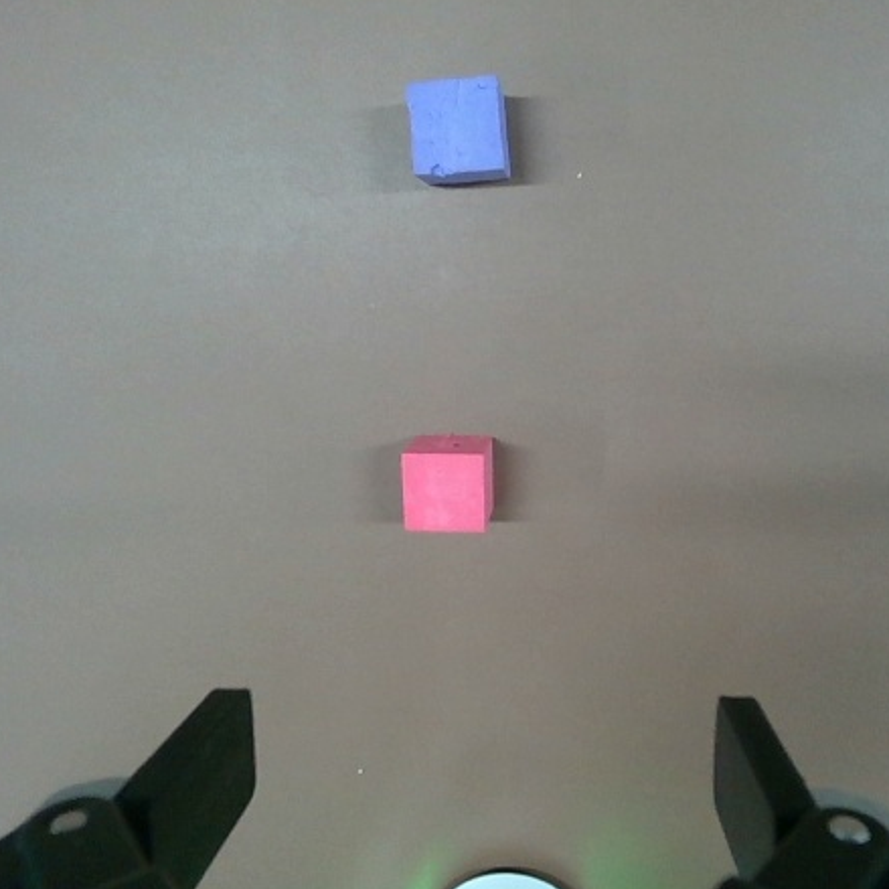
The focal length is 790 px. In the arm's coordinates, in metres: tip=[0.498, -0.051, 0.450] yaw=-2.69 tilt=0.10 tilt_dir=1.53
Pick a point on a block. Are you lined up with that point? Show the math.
Block: at (458, 112)
Going straight down, the gripper lands at: (549, 421)
Offset right in the picture ≈ -0.054 m
Offset up in the picture ≈ 0.215 m
Picture right, in the arm's axes = (cos(yaw), sin(yaw)) = (cos(-2.69), sin(-2.69)) = (-0.900, -0.436)
Picture up, in the arm's axes = (-sin(yaw), cos(yaw)) = (0.436, -0.900)
Move = offset right * picture right + offset up * picture up = -0.054 * (-0.900, -0.436) + 0.215 * (0.436, -0.900) = (0.142, -0.170) m
New position = tip + move = (0.498, -0.051) + (0.142, -0.170) = (0.640, -0.221) m
Length of the move = sqrt(0.142^2 + (-0.170)^2) = 0.222 m
Lined up (within 0.02 m)? 0.222 >= 0.02, so no
